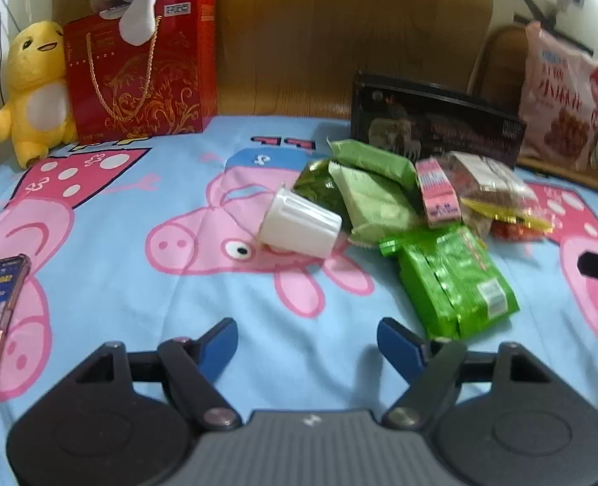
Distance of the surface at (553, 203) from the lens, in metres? Approximately 0.289 m.
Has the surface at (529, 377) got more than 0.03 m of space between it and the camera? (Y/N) Y
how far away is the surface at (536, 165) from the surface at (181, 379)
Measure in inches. approx 19.8 in
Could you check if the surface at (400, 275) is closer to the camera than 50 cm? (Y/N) Y
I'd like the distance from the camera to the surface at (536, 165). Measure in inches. It's about 14.0 in away.
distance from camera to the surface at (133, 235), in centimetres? Around 21.4 cm.
